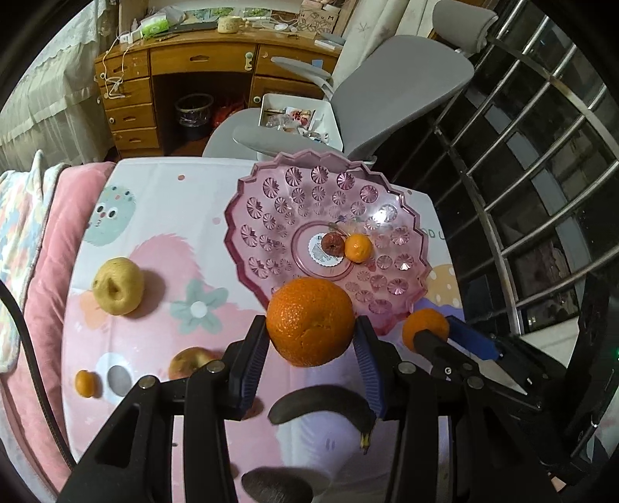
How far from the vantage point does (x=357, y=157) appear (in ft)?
1.716

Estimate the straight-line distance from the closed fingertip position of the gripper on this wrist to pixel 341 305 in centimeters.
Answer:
3.7

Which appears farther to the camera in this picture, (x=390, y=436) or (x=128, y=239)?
(x=128, y=239)

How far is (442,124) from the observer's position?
0.558m

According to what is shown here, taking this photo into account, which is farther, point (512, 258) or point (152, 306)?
point (512, 258)

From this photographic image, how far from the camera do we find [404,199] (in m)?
0.338

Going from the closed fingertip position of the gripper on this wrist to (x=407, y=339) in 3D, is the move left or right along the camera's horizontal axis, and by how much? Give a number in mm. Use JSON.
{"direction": "right", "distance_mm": 76}

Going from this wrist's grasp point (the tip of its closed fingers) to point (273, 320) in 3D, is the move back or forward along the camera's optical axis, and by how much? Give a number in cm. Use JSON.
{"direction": "back", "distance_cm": 3.3}

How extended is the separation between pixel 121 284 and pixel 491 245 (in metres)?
0.652

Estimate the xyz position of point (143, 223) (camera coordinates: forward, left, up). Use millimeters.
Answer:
(289, 245, 58)

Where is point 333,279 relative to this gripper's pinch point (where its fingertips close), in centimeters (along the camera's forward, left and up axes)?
(19.8, -3.5, 1.2)

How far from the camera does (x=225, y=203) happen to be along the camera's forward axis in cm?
33.7

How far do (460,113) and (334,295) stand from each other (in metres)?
0.718

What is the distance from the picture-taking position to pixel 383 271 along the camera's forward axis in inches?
12.97

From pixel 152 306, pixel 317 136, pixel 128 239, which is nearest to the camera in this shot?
pixel 152 306

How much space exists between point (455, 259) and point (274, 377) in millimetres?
523

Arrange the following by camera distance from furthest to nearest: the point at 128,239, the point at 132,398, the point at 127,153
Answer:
the point at 127,153
the point at 128,239
the point at 132,398

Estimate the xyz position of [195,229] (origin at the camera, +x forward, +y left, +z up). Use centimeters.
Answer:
(30.8, 15.9, 4.6)

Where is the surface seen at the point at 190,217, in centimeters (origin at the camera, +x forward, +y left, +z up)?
(31.2, 17.2, 6.5)

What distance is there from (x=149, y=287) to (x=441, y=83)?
60.5 cm

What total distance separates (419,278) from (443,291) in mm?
131

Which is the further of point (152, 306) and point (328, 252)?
point (328, 252)

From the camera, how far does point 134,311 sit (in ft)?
0.788

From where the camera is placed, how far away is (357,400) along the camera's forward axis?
0.246 m

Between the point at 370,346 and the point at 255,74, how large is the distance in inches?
42.94

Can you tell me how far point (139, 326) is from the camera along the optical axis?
0.771ft

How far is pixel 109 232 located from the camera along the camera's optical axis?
10.48 inches
